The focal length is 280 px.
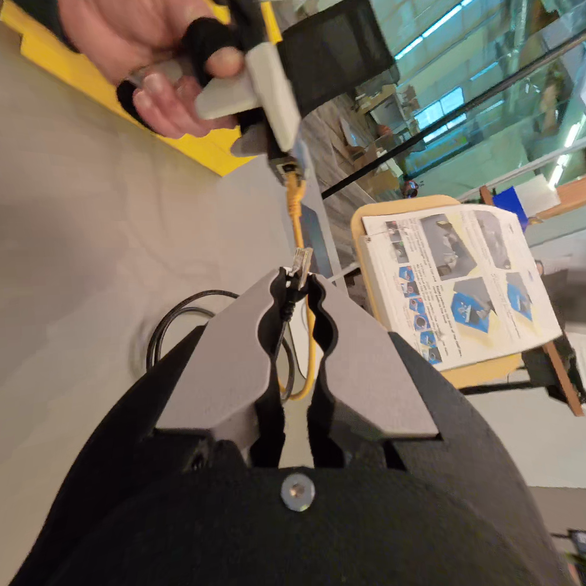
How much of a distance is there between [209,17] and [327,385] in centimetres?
21.8

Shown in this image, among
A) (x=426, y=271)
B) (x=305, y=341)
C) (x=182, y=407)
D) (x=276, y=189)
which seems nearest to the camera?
(x=182, y=407)

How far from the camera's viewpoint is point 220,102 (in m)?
0.179

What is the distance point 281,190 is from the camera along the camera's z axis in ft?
2.205

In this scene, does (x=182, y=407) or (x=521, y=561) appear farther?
(x=182, y=407)

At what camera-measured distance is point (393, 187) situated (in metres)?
4.182

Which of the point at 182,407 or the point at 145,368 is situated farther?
the point at 145,368

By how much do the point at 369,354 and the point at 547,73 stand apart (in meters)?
5.774

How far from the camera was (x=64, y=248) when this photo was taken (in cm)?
27.6

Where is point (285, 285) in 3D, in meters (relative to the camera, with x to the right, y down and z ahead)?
(-0.003, -0.003, 0.132)

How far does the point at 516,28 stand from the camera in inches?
189.72

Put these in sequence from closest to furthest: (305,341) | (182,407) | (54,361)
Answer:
(182,407)
(54,361)
(305,341)

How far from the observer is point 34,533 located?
0.649ft

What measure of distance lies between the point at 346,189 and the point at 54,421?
3.695m

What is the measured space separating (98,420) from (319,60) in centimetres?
150.6

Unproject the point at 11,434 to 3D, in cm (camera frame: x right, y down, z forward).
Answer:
(-20.9, 10.6, 20.6)

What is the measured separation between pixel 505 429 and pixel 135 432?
498.5 centimetres

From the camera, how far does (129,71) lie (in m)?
0.216

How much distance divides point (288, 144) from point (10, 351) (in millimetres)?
264

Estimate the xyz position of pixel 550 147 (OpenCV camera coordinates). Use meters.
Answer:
(3.705, -2.069, 4.005)

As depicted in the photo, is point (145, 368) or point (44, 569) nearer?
point (44, 569)

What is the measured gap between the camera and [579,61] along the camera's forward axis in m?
3.067

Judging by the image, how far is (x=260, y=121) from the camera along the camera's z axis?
0.239 metres
